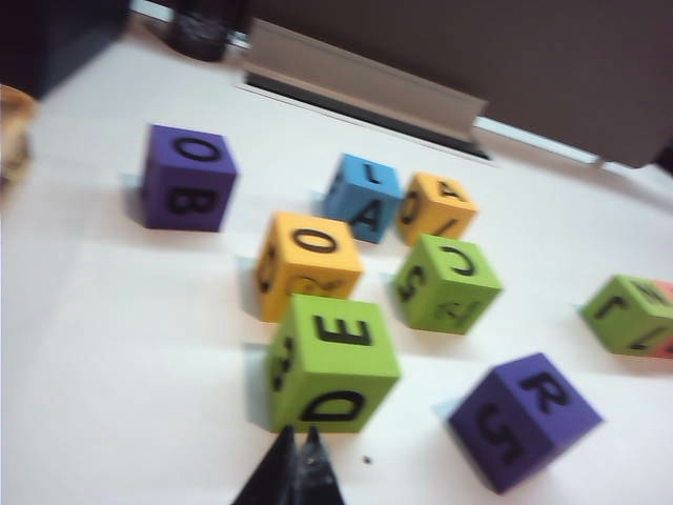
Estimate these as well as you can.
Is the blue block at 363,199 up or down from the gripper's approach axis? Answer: The gripper should go down.
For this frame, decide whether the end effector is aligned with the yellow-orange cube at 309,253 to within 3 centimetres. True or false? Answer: false
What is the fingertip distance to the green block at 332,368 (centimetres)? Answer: Around 12.4 centimetres to the green block at 332,368.
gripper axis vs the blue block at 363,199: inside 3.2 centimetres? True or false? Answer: false
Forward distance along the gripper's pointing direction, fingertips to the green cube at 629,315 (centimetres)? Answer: 27.1 centimetres along the approach axis.
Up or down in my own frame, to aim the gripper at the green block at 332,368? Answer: Move the gripper down.
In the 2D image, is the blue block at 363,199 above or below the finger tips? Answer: In the 2D image, the blue block at 363,199 is above the finger tips.
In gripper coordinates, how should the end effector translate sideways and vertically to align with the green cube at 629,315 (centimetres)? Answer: Move 24.9 centimetres right and 16.5 centimetres down.
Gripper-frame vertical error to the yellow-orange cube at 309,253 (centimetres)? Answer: You'd move 5.6 centimetres down.
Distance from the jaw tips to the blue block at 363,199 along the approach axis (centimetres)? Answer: It's 29.2 centimetres.
